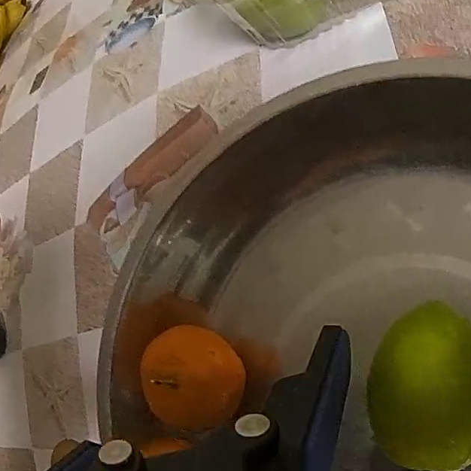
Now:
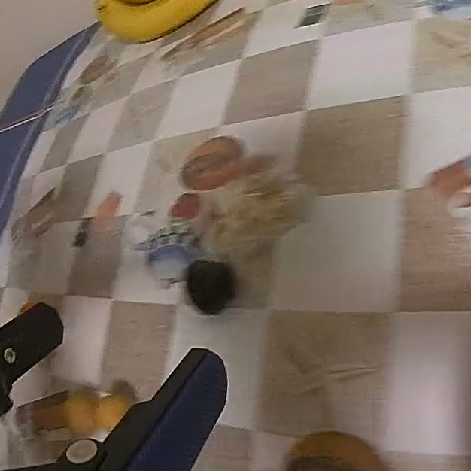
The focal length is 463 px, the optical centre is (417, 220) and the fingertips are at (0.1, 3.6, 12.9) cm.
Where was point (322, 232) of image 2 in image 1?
[39, 277]
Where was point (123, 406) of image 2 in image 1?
out of view
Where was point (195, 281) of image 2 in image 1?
out of view
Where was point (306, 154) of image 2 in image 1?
[30, 213]
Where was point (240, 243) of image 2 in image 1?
[3, 300]
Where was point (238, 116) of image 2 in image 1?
out of view
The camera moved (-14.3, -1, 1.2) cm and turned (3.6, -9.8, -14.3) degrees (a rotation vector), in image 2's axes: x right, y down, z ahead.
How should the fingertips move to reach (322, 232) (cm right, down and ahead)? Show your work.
Same point in image 1: (39, 277)
Lens distortion: too large to triangulate
Estimated depth ≈ 22.9 cm
Right of the camera = (x - centre x) × depth / focal length = (322 - 417) × 22.9 / 463 = -4.7 cm
Down from the camera = (y - centre y) × depth / focal length = (232 - 220) × 22.9 / 463 = 0.6 cm
Offset = (right, down, depth) - fingertips = (-4.7, 0.6, 22.9) - (0.1, 3.6, 12.9) = (-4.8, -3.0, 10.0) cm
Between the fingers? no
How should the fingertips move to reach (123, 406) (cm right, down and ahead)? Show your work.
Same point in image 1: out of view, so can't triangulate
Estimated depth ≈ 20.4 cm
Right of the camera ≈ -16.4 cm
Down from the camera ≈ 10.3 cm
Offset = (right, down, depth) - fingertips = (-16.4, 10.3, 20.4) - (0.1, 3.6, 12.9) = (-16.5, 6.7, 7.5) cm
Between the fingers? no
